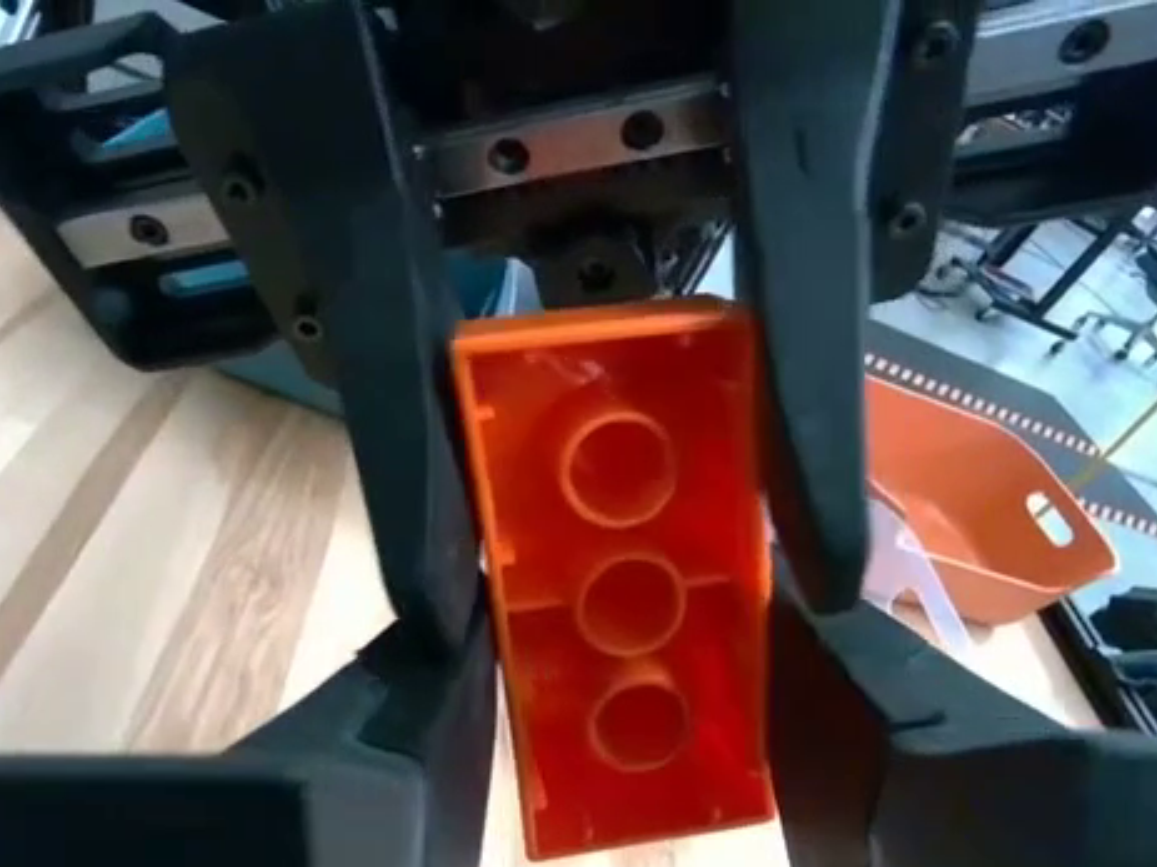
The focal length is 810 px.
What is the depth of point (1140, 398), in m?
4.213
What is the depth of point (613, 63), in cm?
12.1
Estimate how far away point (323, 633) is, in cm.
33.3
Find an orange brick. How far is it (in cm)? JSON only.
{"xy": [618, 588], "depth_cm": 9.1}
